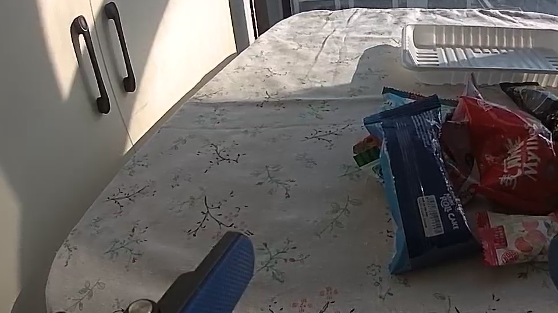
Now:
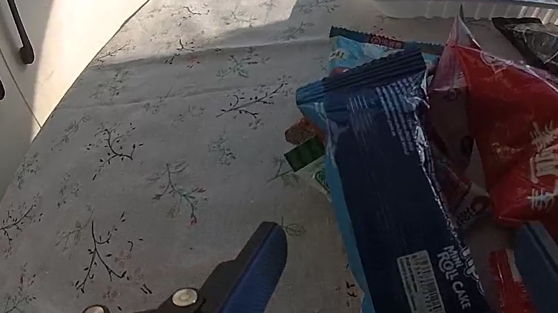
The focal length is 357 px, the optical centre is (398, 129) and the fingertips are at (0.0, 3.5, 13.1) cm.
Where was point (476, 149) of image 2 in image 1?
[475, 162]
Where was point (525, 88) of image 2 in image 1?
[504, 119]
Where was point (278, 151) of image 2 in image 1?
[346, 160]
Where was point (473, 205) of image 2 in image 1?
[469, 189]
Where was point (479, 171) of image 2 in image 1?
[476, 174]
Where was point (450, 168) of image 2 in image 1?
[455, 166]
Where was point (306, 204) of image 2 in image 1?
[364, 189]
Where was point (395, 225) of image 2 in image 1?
[418, 186]
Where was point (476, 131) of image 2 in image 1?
[474, 149]
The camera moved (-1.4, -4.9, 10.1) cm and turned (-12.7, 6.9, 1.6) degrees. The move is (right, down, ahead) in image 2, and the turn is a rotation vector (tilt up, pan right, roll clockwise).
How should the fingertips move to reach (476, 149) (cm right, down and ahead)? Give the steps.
Same point in image 1: (475, 162)
Lens distortion: small
With the camera's turn undone = (475, 162) rotated by (12.7, -6.9, -1.6) degrees = (431, 81)
Parallax in y = 81 - 149 = -68 px
Pixels from centre = 81 - 129 = -48 px
Depth = (focal length * move down - pixels from centre * move ahead) / parallax = (357 * (-4.9) - (-48) * 10.1) / (-68) = (-1749.3 - (-484.8)) / (-68) = -1264.5 / (-68) = 18.6 cm
Right of the camera = (x - centre x) * depth / focal length = (476 - 398) * 18.6 / 357 = 4.1 cm
Down from the camera = (y - centre y) * depth / focal length = (149 - 129) * 18.6 / 357 = 1.0 cm
From the fingertips = (right, down, depth) - fingertips = (4.1, 1.0, 18.6) - (0.0, 3.5, 13.1) = (4.1, -2.5, 5.5) cm
Between the fingers? no
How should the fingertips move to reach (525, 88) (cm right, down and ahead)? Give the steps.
Same point in image 1: (504, 119)
Lens distortion: small
With the camera's turn undone = (504, 119) rotated by (12.7, -6.9, -1.6) degrees = (460, 37)
Parallax in x = 460 - 525 = -65 px
Pixels from centre = 460 - 398 = 62 px
Depth = (focal length * move right - pixels from centre * move ahead) / parallax = (357 * (-1.4) - 62 * 10.1) / (-65) = (-499.8 - 626.2) / (-65) = -1126 / (-65) = 17.3 cm
Right of the camera: about 6.5 cm
Down from the camera: about -2.1 cm
From the fingertips = (right, down, depth) - fingertips = (6.5, -2.1, 17.3) - (0.0, 3.5, 13.1) = (6.5, -5.6, 4.2) cm
Between the fingers? no
